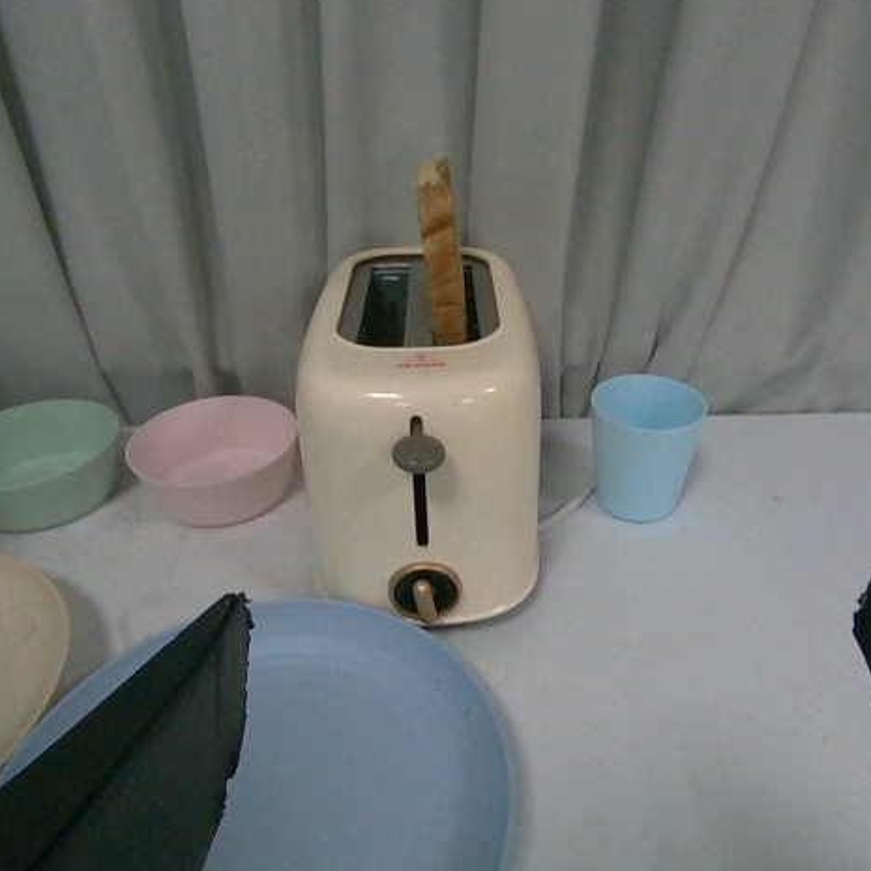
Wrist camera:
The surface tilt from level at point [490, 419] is 75°.
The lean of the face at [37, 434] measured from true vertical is 20°.
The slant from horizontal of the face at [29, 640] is 29°.
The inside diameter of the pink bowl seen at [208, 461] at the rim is 4.3 inches.
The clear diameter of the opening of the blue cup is 2.9 inches.
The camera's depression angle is 33°.
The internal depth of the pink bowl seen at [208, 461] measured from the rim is 1.6 inches.
